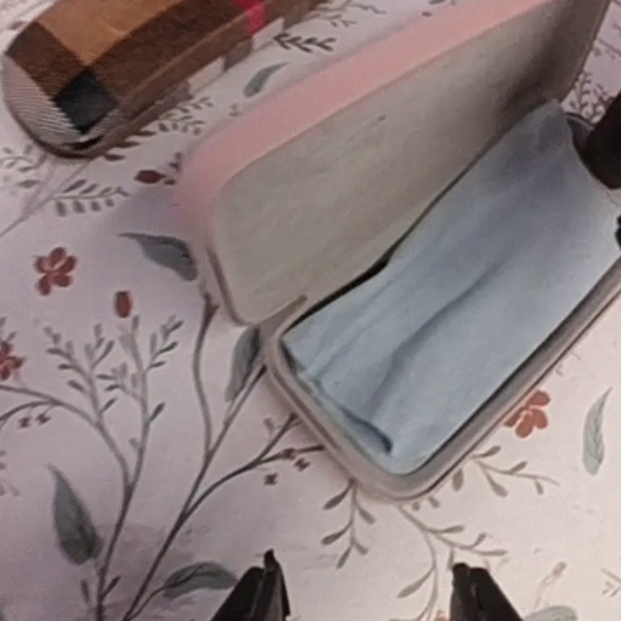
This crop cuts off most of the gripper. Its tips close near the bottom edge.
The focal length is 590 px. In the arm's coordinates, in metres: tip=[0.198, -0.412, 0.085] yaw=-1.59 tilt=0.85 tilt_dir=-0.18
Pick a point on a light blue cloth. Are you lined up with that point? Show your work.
Light blue cloth: at (402, 357)
Where the gripper would land, going straight down: (322, 562)
Gap right in the image ≈ 0.023 m
Gap up in the image ≈ 0.062 m
Image right, in the arm's axes = (cos(yaw), sin(yaw)) = (cos(-1.59), sin(-1.59)) = (-0.019, -1.000)
Image up, in the arm's axes = (-sin(yaw), cos(yaw)) = (1.000, -0.019)
Move = gap right * image right + gap up * image up = 0.023 * (-0.019, -1.000) + 0.062 * (1.000, -0.019) = (0.062, -0.024) m
Goal = tip + move = (0.198, -0.412) + (0.062, -0.024) = (0.260, -0.436) m
Length of the move = sqrt(0.062^2 + (-0.024)^2) = 0.066 m
Lined up (within 0.02 m)? 0.066 >= 0.02, so no
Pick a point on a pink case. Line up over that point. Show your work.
Pink case: at (307, 186)
Where the gripper would land, going straight down: (322, 562)
Gap right in the image ≈ -0.012 m
Gap up in the image ≈ 0.088 m
Image right, in the arm's axes = (cos(yaw), sin(yaw)) = (cos(-1.59), sin(-1.59)) = (-0.019, -1.000)
Image up, in the arm's axes = (-sin(yaw), cos(yaw)) = (1.000, -0.019)
Move = gap right * image right + gap up * image up = -0.012 * (-0.019, -1.000) + 0.088 * (1.000, -0.019) = (0.088, 0.010) m
Goal = tip + move = (0.198, -0.412) + (0.088, 0.010) = (0.286, -0.402) m
Length of the move = sqrt(0.088^2 + 0.010^2) = 0.089 m
Lined up to begin with (within 0.02 m)? 0.089 >= 0.02, so no
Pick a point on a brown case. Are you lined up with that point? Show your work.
Brown case: at (171, 14)
Where the gripper would land, going straight down: (322, 562)
Gap right in the image ≈ -0.062 m
Gap up in the image ≈ 0.176 m
Image right, in the arm's axes = (cos(yaw), sin(yaw)) = (cos(-1.59), sin(-1.59)) = (-0.019, -1.000)
Image up, in the arm's axes = (-sin(yaw), cos(yaw)) = (1.000, -0.019)
Move = gap right * image right + gap up * image up = -0.062 * (-0.019, -1.000) + 0.176 * (1.000, -0.019) = (0.177, 0.059) m
Goal = tip + move = (0.198, -0.412) + (0.177, 0.059) = (0.375, -0.353) m
Length of the move = sqrt(0.177^2 + 0.059^2) = 0.187 m
Lined up (within 0.02 m)? 0.187 >= 0.02, so no
